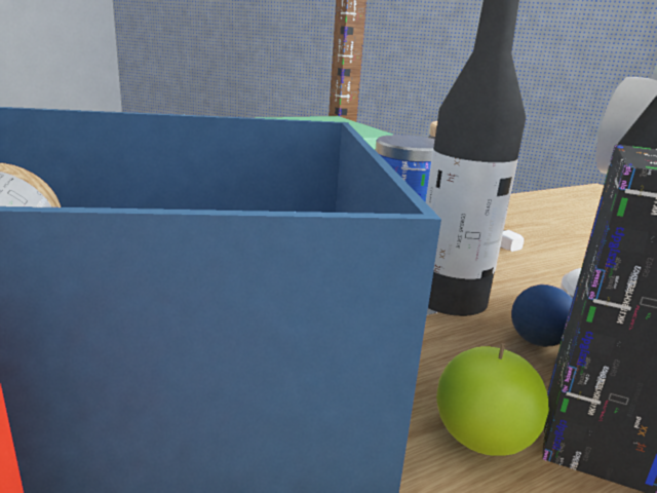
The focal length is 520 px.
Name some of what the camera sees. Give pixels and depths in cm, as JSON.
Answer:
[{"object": "ball", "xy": [541, 314], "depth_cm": 43.5}, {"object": "plug", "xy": [511, 240], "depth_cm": 66.2}]

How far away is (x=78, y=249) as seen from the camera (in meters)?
0.22

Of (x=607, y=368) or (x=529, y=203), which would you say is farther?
(x=529, y=203)

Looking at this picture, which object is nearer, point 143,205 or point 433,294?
point 143,205

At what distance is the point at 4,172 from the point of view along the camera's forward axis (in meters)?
0.36

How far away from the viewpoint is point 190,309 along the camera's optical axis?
0.775 feet

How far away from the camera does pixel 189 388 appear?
25.3cm

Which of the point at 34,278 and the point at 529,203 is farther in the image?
the point at 529,203

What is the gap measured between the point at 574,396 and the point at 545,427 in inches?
2.10

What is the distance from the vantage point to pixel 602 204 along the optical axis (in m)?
0.32

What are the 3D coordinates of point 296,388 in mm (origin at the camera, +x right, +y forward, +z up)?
(-16, 261, -71)

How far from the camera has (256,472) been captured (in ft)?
0.91

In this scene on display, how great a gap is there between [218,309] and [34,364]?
0.09 m

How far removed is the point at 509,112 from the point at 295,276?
28.7 cm

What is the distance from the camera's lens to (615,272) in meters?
0.28

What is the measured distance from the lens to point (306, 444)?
0.903ft

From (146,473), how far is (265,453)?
0.202 ft

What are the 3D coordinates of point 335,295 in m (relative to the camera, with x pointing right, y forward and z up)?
(0.003, 0.243, -0.023)
